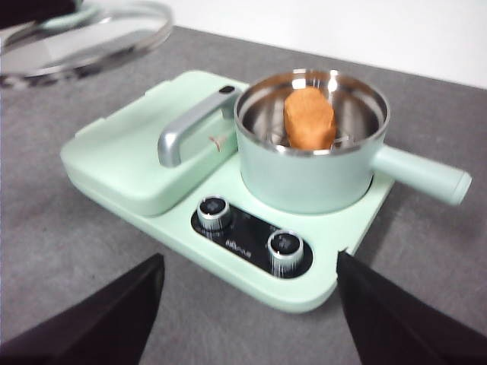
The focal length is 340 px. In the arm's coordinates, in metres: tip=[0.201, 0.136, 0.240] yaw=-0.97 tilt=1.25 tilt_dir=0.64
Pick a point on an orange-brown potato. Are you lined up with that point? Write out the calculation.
Orange-brown potato: at (309, 118)
Where the gripper would land if lowered straight down: below the image
Offset right in the image ≈ 0.053 m
Offset up in the image ≈ 0.234 m
Image right, in the arm's axes = (cos(yaw), sin(yaw)) = (cos(-0.97), sin(-0.97)) = (0.565, -0.825)
Image up, in the arm's axes = (-sin(yaw), cos(yaw)) = (0.825, 0.565)
Move = offset right × image right + offset up × image up = 0.053 × (0.565, -0.825) + 0.234 × (0.825, 0.565) = (0.223, 0.088) m
New position = tip + move = (0.201, 0.136) + (0.223, 0.088) = (0.424, 0.224) m
Length of the move = √(0.223² + 0.088²) = 0.240 m
Lined up (within 0.02 m)? 0.240 ≥ 0.02, so no
